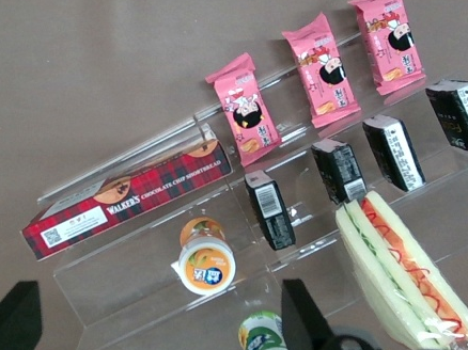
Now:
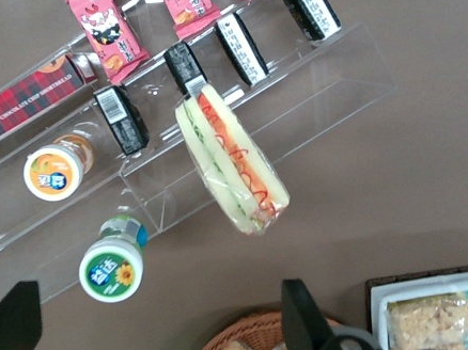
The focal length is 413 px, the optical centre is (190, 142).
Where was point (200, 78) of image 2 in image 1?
[359, 181]
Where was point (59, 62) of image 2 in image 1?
[210, 148]
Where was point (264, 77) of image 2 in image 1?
[421, 185]
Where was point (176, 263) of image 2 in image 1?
hidden
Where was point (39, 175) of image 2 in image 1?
[195, 269]
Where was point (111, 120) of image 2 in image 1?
[266, 214]
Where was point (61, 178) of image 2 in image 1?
[217, 273]
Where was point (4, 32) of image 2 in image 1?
[128, 98]
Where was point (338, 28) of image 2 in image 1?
out of view
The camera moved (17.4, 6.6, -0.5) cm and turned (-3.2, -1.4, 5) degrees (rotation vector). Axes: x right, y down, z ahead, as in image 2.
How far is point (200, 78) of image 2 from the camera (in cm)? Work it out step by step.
Match in image 1: (359, 181)
Lens distortion: small
Without the rotation = (359, 181) rotated by (3.2, 1.4, -5) degrees = (372, 143)
Shift in x = 372 - 200 = 172 px
Pixels from centre = 372 - 190 = 182 px
Depth = (focal length × move right - pixels from centre × move ahead) / shift = (413 × 17.4 - 182 × (-0.5)) / 172 = (7186.2 - (-91)) / 172 = 7277.2 / 172 = 42.3 cm
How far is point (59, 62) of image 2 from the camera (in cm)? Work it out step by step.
Match in image 1: (210, 148)
Lens distortion: small
Without the rotation = (210, 148) rotated by (3.2, 1.4, -5) degrees = (220, 123)
Shift in x = 220 - 59 = 161 px
Pixels from centre = 220 - 190 = 30 px
Depth = (focal length × move right - pixels from centre × move ahead) / shift = (413 × 17.4 - 30 × (-0.5)) / 161 = (7186.2 - (-15)) / 161 = 7201.2 / 161 = 44.7 cm
